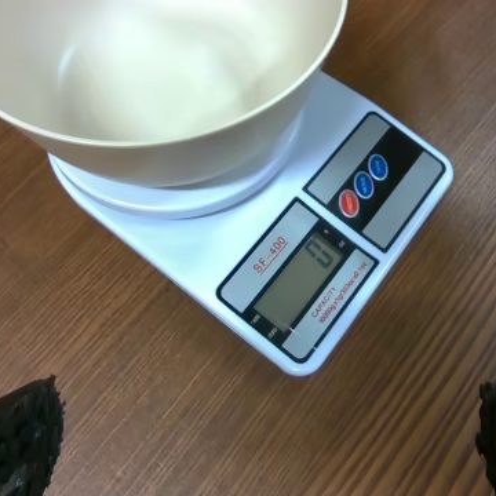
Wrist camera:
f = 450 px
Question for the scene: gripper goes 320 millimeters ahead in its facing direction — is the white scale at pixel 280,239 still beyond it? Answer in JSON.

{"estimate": false}

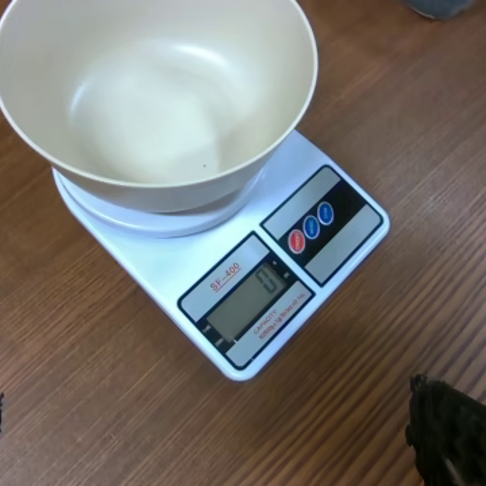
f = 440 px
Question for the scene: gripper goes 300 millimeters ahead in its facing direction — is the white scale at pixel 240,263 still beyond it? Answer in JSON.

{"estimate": false}

